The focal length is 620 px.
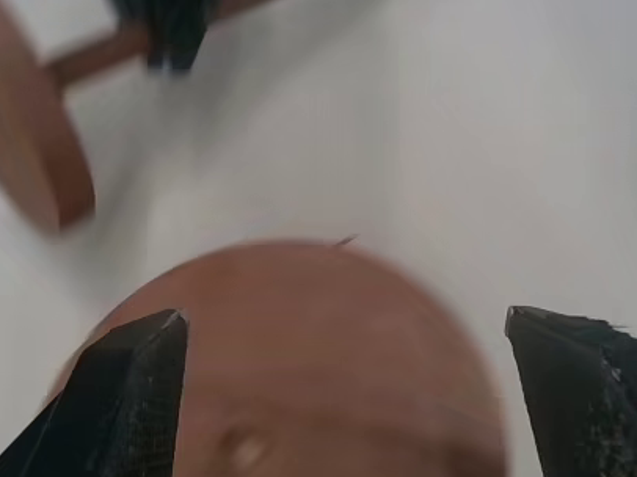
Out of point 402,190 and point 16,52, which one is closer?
point 16,52

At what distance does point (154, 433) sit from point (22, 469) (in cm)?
2.1

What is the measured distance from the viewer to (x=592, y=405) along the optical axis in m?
0.07

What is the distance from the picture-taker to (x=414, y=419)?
0.516 ft

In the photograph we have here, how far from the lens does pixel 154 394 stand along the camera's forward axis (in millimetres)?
80

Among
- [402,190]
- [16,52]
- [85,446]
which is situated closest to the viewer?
[85,446]

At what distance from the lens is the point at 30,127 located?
0.19m

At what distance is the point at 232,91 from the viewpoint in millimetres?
283

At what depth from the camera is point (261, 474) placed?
0.16 meters

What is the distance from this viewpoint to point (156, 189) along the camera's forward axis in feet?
0.85

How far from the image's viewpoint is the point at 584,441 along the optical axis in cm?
7.6

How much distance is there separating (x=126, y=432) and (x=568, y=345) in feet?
0.18

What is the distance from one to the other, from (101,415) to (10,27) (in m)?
0.17

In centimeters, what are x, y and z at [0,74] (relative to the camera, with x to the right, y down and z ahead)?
(-9.8, -5.0, 18.9)

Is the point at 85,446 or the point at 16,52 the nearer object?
the point at 85,446

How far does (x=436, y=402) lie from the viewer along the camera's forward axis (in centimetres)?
15.8

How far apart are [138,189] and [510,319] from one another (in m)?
0.19

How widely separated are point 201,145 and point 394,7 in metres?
0.11

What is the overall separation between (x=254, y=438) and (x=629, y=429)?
0.12 meters

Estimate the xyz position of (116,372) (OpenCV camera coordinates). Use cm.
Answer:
(-2.4, 1.6, 7.3)

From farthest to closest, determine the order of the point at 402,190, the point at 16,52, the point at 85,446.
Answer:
the point at 402,190
the point at 16,52
the point at 85,446

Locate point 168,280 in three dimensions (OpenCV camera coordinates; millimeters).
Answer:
(-52, 14, 212)
